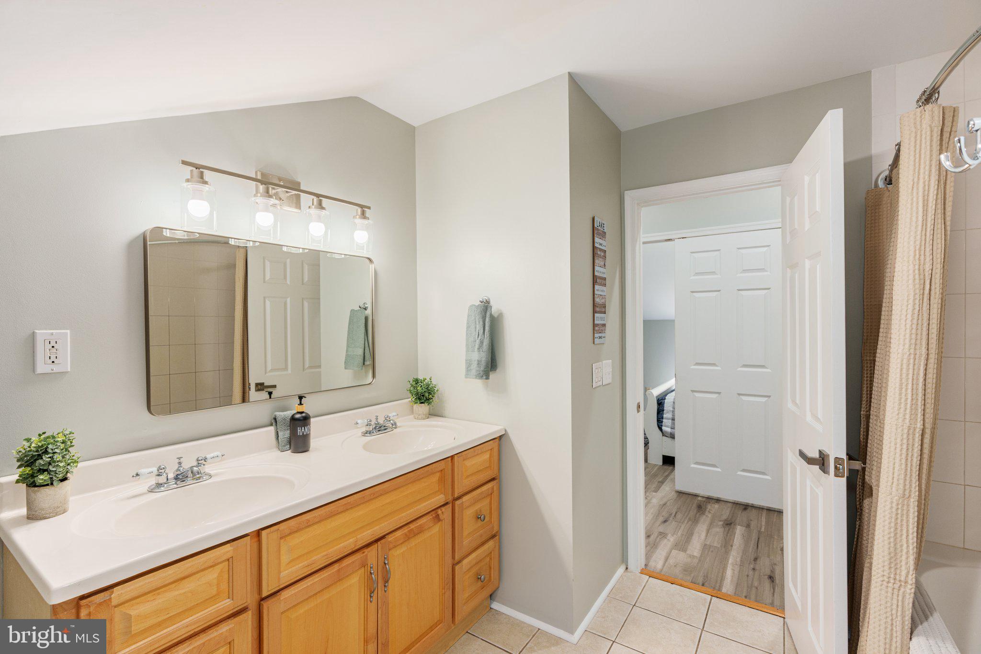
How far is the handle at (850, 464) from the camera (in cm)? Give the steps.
Opposite edges: (833, 466), (864, 466)
Physical size ≈ 10.3 cm
Apparent size = 864 − 833 = 31 px
Focal length ≈ 440 px
Depth = focal length × physical size / apparent size = 440 × 10.3 / 31 = 146.2 cm
